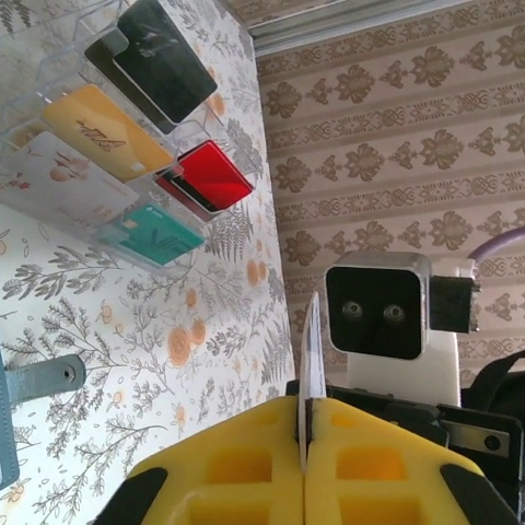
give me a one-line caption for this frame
A yellow gripper holds a thin card edge-on near a clear rack of colored cards.
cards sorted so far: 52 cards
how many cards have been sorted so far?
52 cards
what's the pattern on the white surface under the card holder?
leafy sprigs and orange flowers
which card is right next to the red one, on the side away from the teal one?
the black card
What's the small grey-blue strap at (x=45, y=377)'s width?
Approximately 21 millimetres.
